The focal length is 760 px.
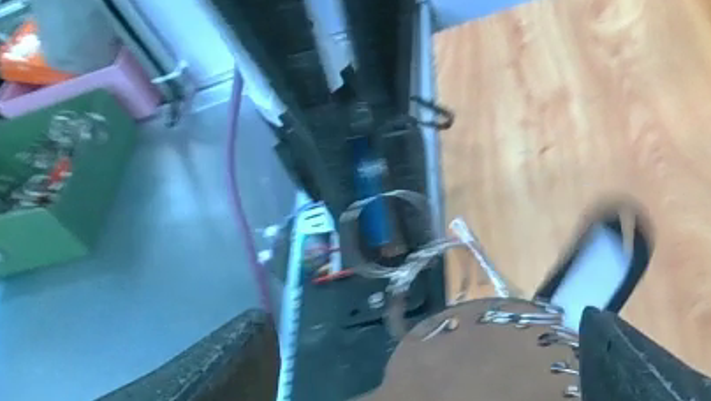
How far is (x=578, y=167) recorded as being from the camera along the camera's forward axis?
563mm

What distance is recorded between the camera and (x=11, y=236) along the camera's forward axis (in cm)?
74.0

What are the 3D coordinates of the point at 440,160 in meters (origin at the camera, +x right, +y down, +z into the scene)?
(0.074, -0.033, 0.639)

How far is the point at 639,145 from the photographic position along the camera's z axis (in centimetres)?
55.2

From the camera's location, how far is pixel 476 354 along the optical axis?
0.541 ft

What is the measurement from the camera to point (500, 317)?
0.16 metres

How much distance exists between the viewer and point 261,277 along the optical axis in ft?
2.03

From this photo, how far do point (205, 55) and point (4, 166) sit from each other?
10.53 inches

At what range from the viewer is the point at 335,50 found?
13.6cm

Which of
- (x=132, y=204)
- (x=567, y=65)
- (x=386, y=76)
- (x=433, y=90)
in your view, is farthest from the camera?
(x=132, y=204)

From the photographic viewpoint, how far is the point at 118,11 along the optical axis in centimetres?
82.3

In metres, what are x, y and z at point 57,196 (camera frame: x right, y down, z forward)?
(-0.275, -0.003, 0.733)

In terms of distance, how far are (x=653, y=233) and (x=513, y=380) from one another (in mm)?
364

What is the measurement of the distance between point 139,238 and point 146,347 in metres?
0.14

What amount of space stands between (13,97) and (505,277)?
2.165 ft

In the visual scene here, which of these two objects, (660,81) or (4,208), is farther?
(4,208)

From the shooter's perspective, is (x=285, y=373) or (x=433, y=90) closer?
(x=285, y=373)
